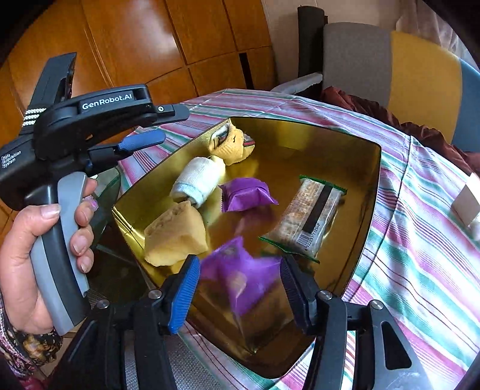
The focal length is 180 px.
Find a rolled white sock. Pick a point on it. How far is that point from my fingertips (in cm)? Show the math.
Where the fingertips would meet: at (240, 260), depth ≈ 12.9 cm
Rolled white sock: at (198, 183), depth ≈ 21.7 cm
Ahead = object depth - fingertip depth = 21.7 - 12.9 = 8.8 cm
Right of the fingertips ≈ -5.0 cm
Down from the fingertips ≈ -6.8 cm
Distance = sqrt(ahead^2 + right^2 + down^2) = sqrt(8.8^2 + (-5.0)^2 + (-6.8)^2) = 12.2 cm
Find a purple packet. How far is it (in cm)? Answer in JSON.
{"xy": [246, 195], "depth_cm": 19.8}
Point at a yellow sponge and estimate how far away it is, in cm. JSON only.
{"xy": [174, 237], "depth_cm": 16.2}
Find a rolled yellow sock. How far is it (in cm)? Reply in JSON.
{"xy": [231, 144], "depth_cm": 24.9}
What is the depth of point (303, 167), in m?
0.256
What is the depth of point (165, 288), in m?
0.081
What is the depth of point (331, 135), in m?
0.223
